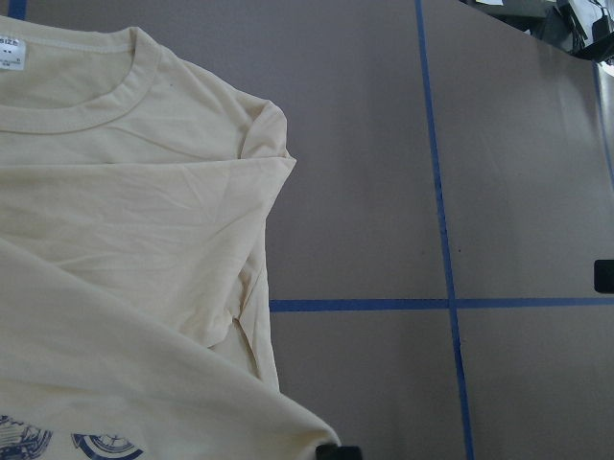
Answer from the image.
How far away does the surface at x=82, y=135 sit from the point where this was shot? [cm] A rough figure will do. 31 centimeters
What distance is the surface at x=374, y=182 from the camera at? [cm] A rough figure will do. 44 centimeters
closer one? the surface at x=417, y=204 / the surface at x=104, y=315 the surface at x=104, y=315
